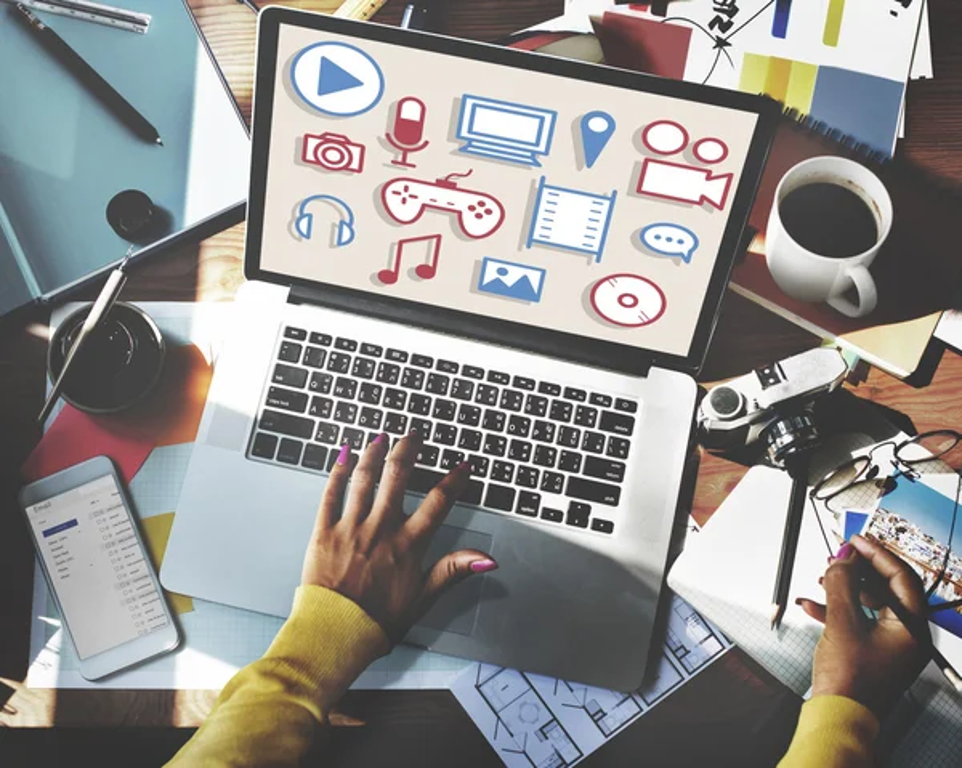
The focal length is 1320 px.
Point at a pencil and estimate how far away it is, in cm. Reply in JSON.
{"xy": [789, 537], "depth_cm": 91.3}
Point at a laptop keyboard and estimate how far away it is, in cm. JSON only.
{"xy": [454, 425], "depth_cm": 92.2}
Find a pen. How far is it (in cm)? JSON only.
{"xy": [88, 329], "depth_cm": 92.0}
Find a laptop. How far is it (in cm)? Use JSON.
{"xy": [473, 326], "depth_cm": 93.2}
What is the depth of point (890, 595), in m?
0.90
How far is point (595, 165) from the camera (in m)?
0.88
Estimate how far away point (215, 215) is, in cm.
97.3
